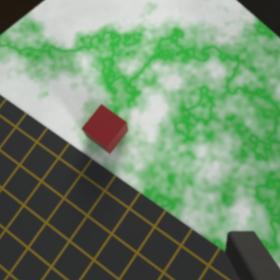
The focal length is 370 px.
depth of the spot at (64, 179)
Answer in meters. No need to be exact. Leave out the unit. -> 0.25
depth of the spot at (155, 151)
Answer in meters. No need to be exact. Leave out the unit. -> 0.25
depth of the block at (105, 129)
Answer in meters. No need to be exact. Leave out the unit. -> 0.24
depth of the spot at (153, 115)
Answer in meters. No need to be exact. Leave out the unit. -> 0.26
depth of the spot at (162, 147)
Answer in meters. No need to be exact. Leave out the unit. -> 0.25
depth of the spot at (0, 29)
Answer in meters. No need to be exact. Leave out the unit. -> 0.70
